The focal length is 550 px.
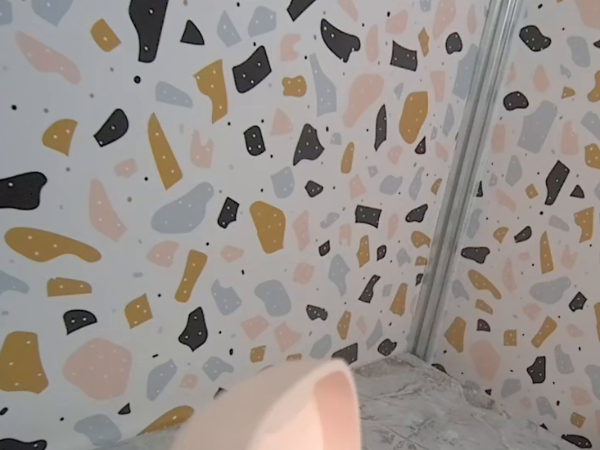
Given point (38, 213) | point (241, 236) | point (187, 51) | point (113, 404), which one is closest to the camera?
point (38, 213)

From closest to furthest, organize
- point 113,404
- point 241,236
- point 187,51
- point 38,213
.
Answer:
point 38,213, point 187,51, point 113,404, point 241,236

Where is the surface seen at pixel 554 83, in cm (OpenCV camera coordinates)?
(35.4, -19.1, 75.7)

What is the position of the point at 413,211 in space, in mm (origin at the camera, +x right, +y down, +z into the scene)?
(164, -19, 804)

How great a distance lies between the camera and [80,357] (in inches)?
21.23

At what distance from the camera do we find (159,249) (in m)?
0.562

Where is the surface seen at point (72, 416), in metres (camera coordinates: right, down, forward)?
(-0.196, 0.165, 0.548)

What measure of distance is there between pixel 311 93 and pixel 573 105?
0.376 m

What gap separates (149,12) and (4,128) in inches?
5.12

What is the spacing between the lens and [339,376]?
12.3cm

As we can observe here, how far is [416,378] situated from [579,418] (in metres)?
0.256

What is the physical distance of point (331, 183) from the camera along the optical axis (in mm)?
679

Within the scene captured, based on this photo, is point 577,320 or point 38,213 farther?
point 577,320

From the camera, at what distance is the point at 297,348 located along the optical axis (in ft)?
2.356

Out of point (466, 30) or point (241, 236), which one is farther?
point (466, 30)

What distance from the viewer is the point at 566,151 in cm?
74.4

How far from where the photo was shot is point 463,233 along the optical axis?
855mm

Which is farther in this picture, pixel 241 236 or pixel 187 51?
pixel 241 236

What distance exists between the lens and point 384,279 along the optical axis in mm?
800

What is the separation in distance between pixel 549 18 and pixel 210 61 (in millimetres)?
484

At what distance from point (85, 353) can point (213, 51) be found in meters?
0.267

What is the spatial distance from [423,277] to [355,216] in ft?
0.683

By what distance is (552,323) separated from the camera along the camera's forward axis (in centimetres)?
75.1
